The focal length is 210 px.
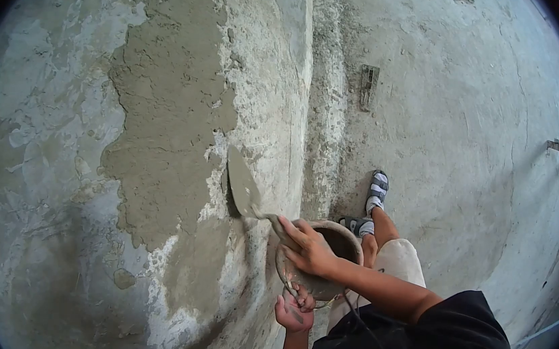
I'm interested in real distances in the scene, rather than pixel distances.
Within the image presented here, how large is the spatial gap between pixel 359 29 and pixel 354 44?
0.124 meters

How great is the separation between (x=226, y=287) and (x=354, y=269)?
0.306m

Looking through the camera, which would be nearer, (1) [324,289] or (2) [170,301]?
(2) [170,301]

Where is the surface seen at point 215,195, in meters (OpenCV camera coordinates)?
(-0.121, 0.039, 0.379)

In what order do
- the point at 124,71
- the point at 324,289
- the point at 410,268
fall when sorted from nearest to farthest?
the point at 124,71 < the point at 410,268 < the point at 324,289

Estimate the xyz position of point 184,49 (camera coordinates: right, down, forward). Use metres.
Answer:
(-0.139, -0.189, 0.245)

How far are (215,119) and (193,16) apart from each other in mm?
196

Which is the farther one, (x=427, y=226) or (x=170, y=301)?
(x=427, y=226)

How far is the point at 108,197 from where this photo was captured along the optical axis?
17.5 centimetres

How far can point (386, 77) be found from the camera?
99.3cm

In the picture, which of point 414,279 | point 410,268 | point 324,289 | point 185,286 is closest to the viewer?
point 185,286

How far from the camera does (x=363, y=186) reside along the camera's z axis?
1154mm

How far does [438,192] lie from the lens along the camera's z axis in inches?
38.49

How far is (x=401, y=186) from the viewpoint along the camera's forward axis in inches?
42.09

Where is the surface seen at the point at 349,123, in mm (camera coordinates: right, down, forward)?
(405, -293, 1125)

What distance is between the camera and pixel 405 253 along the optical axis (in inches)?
22.21

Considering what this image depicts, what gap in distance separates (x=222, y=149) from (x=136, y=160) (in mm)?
196

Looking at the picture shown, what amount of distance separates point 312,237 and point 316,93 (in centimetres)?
91.7

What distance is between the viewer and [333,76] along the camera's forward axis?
1.073m

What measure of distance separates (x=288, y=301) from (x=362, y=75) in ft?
3.833

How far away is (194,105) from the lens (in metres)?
0.296

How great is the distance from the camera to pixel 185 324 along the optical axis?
297 millimetres

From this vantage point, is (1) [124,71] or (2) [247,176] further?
(2) [247,176]
